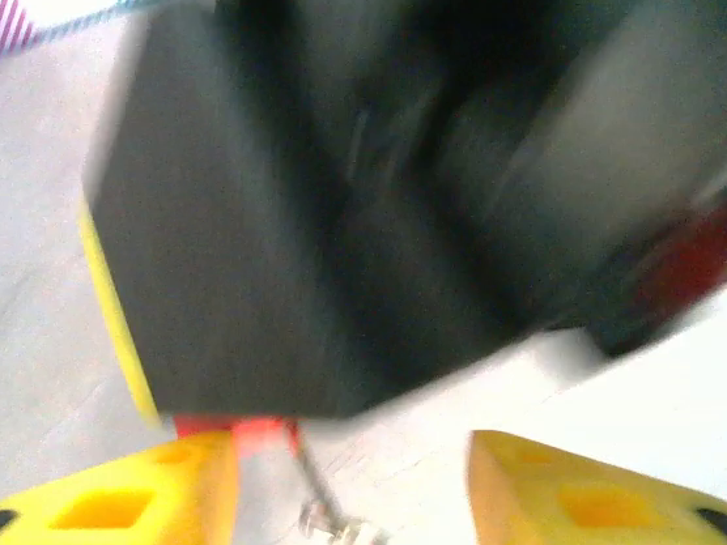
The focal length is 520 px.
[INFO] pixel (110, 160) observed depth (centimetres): 6.9
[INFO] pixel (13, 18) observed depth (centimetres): 47.8
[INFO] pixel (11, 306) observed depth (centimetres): 30.6
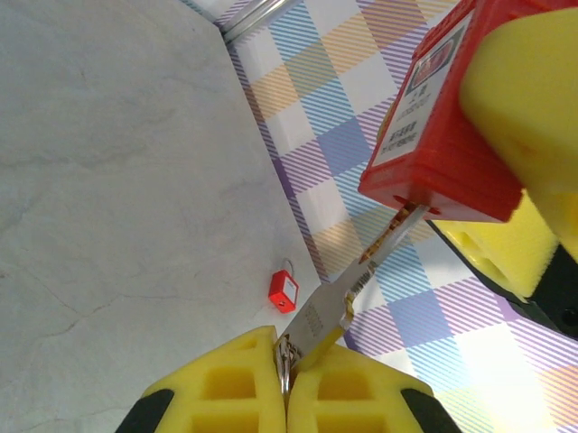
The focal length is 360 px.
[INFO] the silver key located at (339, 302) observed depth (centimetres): 7.5
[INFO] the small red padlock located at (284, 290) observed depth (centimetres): 47.1
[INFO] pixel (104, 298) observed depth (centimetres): 27.2
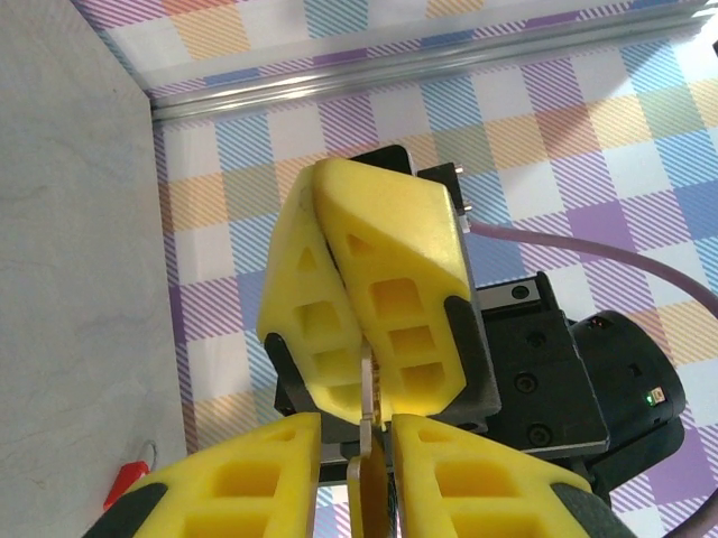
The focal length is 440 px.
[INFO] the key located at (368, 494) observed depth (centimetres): 8.0
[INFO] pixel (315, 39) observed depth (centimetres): 65.6
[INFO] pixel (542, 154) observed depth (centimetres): 71.3
